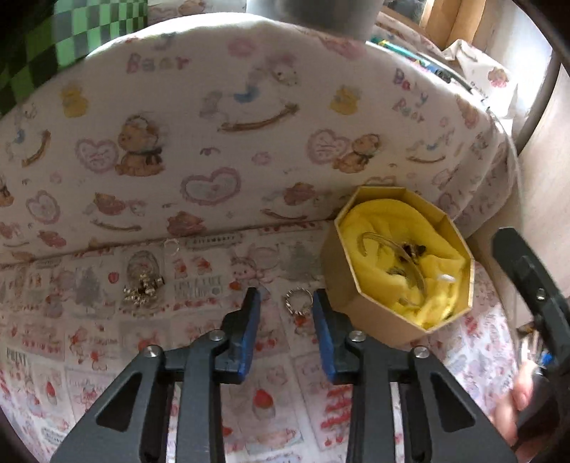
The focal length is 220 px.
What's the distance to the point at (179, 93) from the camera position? 70 millimetres
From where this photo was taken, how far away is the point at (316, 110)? 96 millimetres
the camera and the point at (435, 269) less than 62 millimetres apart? no
